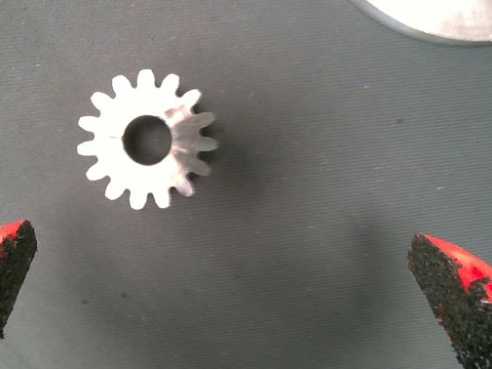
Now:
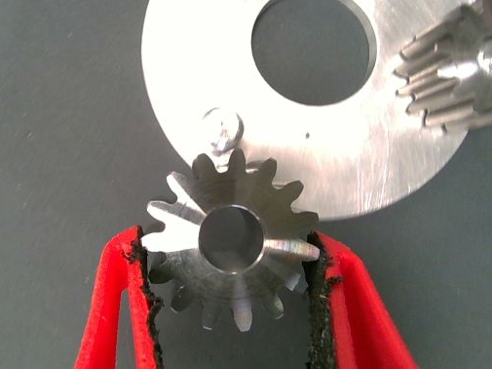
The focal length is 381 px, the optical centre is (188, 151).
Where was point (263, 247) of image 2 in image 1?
moved
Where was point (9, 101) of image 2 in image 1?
out of view
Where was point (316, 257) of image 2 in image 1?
on the gripper
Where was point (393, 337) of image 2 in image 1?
on the gripper
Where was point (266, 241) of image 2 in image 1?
moved
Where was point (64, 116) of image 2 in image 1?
out of view
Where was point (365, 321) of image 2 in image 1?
on the gripper
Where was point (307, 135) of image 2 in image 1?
out of view
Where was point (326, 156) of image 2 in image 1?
out of view
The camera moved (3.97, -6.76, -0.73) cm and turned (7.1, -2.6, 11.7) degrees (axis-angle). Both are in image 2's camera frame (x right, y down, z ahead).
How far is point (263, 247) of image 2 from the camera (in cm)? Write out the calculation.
In image 1: it moved, so can't triangulate
Estimated depth ≈ 8.1 cm
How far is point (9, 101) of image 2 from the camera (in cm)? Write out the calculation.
In image 1: out of view, so can't triangulate
Estimated depth ≈ 15.4 cm
